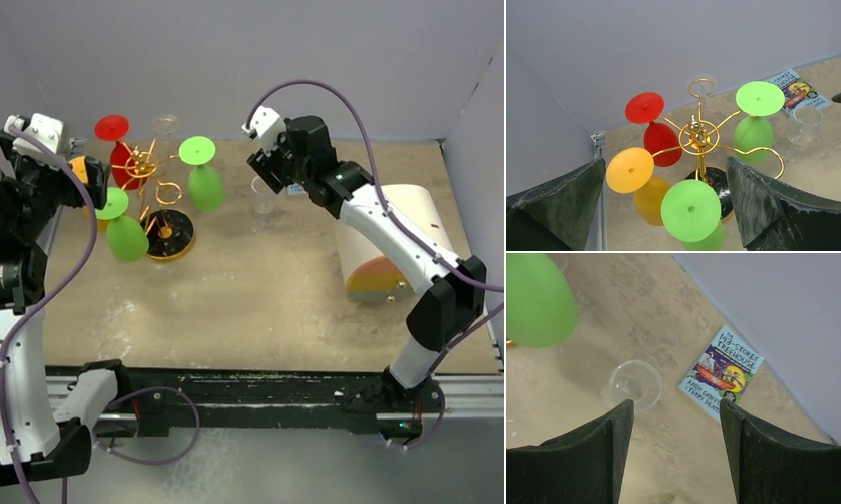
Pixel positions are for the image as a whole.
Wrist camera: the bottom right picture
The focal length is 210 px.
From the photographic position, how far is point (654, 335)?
0.44 metres

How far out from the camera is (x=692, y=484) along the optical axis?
16.66 inches

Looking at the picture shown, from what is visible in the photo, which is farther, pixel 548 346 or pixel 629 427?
pixel 548 346

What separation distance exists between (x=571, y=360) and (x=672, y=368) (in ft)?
0.64

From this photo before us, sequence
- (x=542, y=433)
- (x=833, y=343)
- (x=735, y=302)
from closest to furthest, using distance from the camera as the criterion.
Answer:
(x=542, y=433) → (x=833, y=343) → (x=735, y=302)

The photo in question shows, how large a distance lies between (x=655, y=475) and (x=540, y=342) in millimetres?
307

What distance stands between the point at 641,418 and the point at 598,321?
206mm

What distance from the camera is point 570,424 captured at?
0.36 m

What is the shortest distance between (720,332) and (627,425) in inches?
15.68

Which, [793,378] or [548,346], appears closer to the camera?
[548,346]

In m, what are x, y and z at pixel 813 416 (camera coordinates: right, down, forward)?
(0.397, 0.102, 0.589)

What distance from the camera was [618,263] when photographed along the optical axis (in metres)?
0.43

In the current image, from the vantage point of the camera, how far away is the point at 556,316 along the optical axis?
0.646ft

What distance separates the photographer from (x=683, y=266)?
0.49 metres

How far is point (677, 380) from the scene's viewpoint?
443 millimetres

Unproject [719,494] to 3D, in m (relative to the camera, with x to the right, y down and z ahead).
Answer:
(0.092, 0.246, 0.443)

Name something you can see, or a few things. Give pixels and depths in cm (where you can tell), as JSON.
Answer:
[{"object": "upright wine glass", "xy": [634, 385]}, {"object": "book", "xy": [722, 373], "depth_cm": 46.5}]

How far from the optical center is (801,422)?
1.860ft
